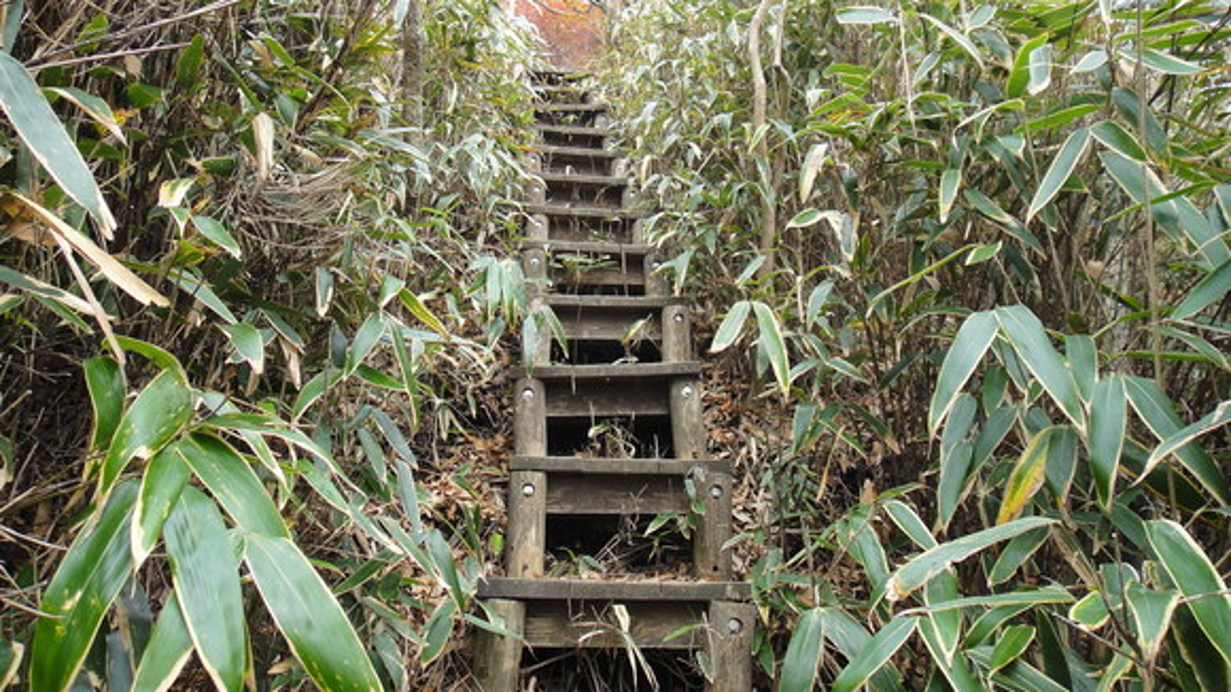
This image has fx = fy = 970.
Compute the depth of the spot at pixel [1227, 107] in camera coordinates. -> Roughly 2.04 m.
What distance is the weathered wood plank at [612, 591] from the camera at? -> Looks like 2.45 m.
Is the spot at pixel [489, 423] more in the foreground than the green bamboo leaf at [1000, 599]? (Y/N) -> N
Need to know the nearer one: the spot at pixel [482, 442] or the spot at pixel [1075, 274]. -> Closer: the spot at pixel [1075, 274]
